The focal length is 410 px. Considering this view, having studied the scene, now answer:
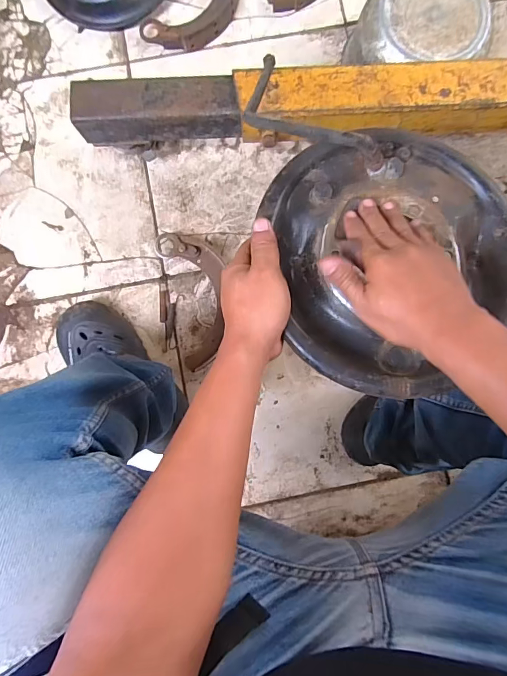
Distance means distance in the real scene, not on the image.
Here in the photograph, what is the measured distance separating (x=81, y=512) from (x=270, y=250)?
0.25m

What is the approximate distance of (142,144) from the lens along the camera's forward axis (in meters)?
0.62

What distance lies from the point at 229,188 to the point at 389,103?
288 millimetres

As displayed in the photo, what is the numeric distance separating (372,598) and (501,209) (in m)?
0.38

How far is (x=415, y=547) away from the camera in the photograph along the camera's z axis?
0.34 meters

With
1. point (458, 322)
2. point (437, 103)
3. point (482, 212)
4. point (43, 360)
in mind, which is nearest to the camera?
point (458, 322)

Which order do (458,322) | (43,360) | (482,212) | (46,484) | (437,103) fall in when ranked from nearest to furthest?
(46,484) < (458,322) < (482,212) < (437,103) < (43,360)

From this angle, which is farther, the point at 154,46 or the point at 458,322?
the point at 154,46

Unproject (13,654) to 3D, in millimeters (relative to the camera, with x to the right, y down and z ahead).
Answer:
(-132, 175, 237)

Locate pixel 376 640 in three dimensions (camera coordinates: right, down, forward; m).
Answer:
(0.094, 0.229, 0.316)

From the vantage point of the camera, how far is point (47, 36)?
2.366ft

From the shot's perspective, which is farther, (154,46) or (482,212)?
(154,46)

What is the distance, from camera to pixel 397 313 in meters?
0.32

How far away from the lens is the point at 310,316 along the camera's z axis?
15.17 inches

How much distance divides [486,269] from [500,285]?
0.074 ft

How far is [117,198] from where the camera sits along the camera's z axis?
2.349 ft

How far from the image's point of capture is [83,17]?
712mm

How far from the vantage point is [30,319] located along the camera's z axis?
71.4cm

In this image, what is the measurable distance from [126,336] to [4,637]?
0.47m

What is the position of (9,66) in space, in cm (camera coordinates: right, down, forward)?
(-43.5, -48.6, 72.5)

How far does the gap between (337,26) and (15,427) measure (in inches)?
32.16

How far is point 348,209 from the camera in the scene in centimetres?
40.0

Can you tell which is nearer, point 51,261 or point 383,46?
point 383,46
